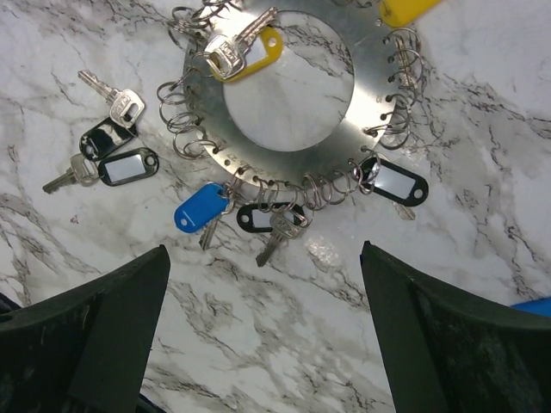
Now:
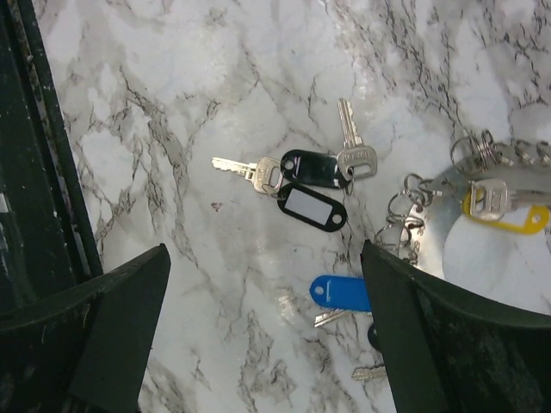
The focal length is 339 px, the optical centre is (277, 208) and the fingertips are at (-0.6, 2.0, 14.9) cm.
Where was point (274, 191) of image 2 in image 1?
[96, 176]
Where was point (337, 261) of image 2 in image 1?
[177, 190]
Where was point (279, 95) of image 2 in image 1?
[42, 105]
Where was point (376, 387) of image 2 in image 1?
[281, 260]
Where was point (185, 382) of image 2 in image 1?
[164, 361]
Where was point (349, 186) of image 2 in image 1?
[137, 129]
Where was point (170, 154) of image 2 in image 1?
[17, 209]
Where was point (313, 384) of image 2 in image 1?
[240, 292]
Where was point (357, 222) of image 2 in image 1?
[165, 151]
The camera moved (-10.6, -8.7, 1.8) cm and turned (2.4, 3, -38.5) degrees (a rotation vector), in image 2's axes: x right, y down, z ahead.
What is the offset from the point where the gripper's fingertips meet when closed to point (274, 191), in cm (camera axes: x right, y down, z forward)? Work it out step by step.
Same point in image 1: (96, 176)
Lens distortion: small
Without the rotation = (96, 176) rotated by (-2.4, -3, 38.5) degrees = (132, 76)
Parallax in x = 132 - 274 = -142 px
Pixels from centre = 132 - 277 = -145 px
Depth = (focal length × move right - pixels from centre × move ahead) / parallax = (339 × (-10.6) - (-145) × 1.8) / (-142) = (-3593.4 - (-261)) / (-142) = -3332.4 / (-142) = 23.5 cm
Right of the camera = (x - centre x) × depth / focal length = (274 - 277) × 23.5 / 339 = -0.2 cm
Down from the camera = (y - centre y) × depth / focal length = (191 - 208) × 23.5 / 339 = -1.2 cm
From the fingertips = (right, down, depth) - fingertips = (-0.2, -1.2, 23.5) - (-0.6, 2.0, 14.9) = (0.4, -3.2, 8.6) cm
Between the fingers? no
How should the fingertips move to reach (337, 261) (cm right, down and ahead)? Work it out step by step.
Same point in image 1: (177, 190)
Lens distortion: small
Without the rotation = (177, 190) rotated by (-2.4, -3, 38.5) degrees = (188, 138)
Parallax in x = 188 - 337 = -149 px
Pixels from centre = 188 - 277 = -89 px
Depth = (focal length × move right - pixels from centre × move ahead) / parallax = (339 × (-10.6) - (-89) × 1.8) / (-149) = (-3593.4 - (-160.2)) / (-149) = -3433.2 / (-149) = 23.0 cm
Right of the camera = (x - centre x) × depth / focal length = (337 - 277) × 23.0 / 339 = 4.1 cm
Down from the camera = (y - centre y) × depth / focal length = (261 - 208) × 23.0 / 339 = 3.6 cm
From the fingertips = (right, down, depth) - fingertips = (4.1, 3.6, 23.0) - (-0.6, 2.0, 14.9) = (4.7, 1.6, 8.1) cm
Between the fingers? no
